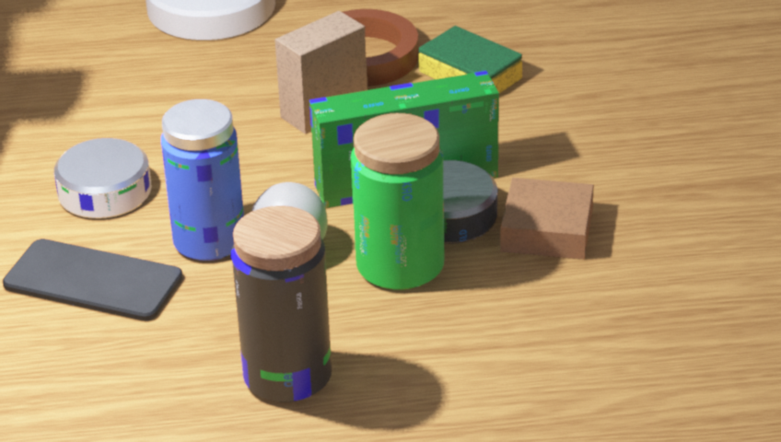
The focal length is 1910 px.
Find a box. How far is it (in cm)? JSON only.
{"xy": [547, 218], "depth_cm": 165.3}
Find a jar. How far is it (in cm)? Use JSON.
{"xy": [202, 178], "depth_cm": 160.3}
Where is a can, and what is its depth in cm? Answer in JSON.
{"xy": [102, 178], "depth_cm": 170.5}
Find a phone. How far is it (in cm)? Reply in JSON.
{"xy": [93, 279], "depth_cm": 163.2}
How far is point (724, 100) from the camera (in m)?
1.843
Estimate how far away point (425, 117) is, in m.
1.688
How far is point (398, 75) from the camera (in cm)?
188.4
